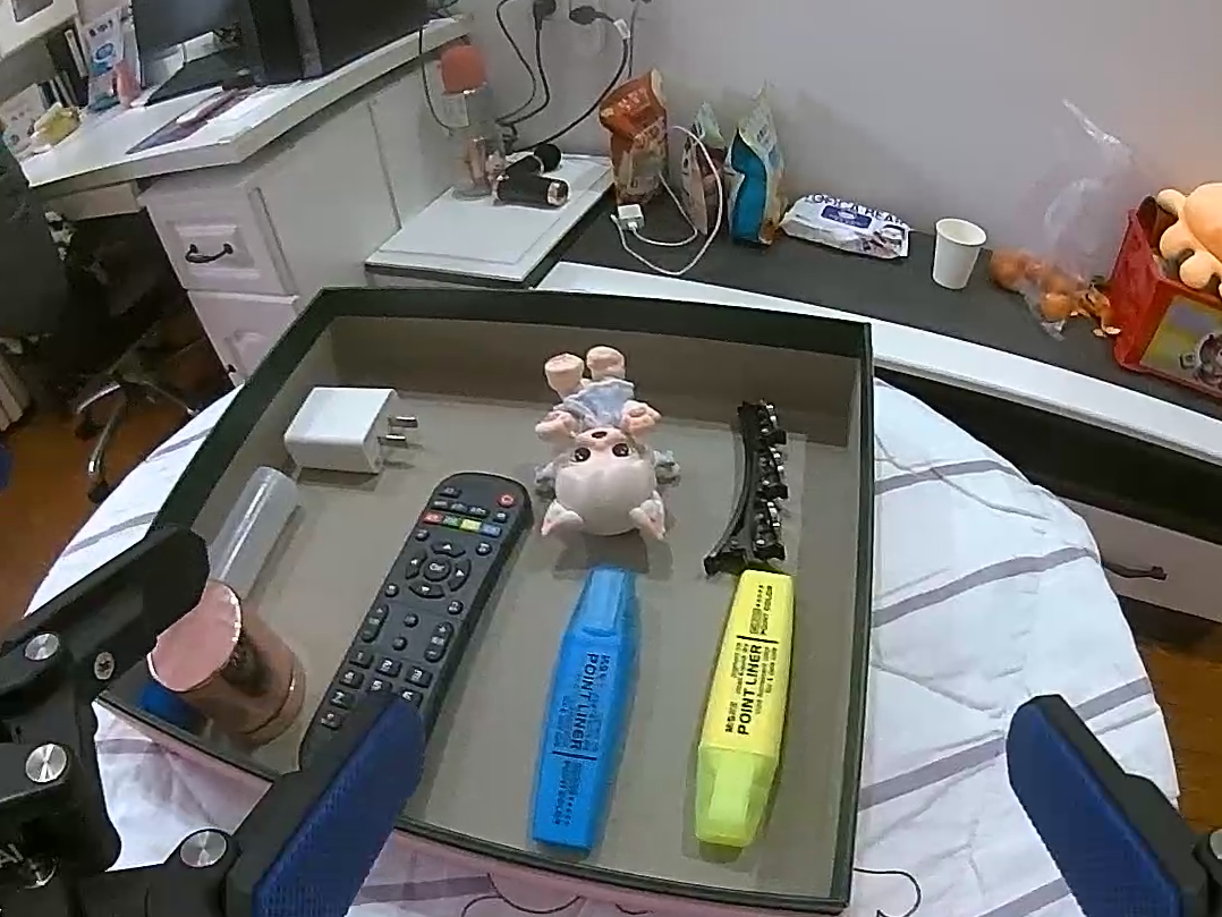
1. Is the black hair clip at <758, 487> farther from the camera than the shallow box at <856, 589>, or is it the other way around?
The black hair clip is the more distant one.
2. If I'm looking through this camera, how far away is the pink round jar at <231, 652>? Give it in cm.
The pink round jar at <231, 652> sits about 19.2 cm away.
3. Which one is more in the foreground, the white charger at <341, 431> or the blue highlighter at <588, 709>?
The blue highlighter.
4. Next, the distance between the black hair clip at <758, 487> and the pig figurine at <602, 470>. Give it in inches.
Roughly 2.6 in.
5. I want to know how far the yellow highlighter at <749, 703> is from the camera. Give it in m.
That's 0.226 m.
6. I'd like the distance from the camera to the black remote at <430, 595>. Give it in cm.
Somewhere near 24.8 cm.
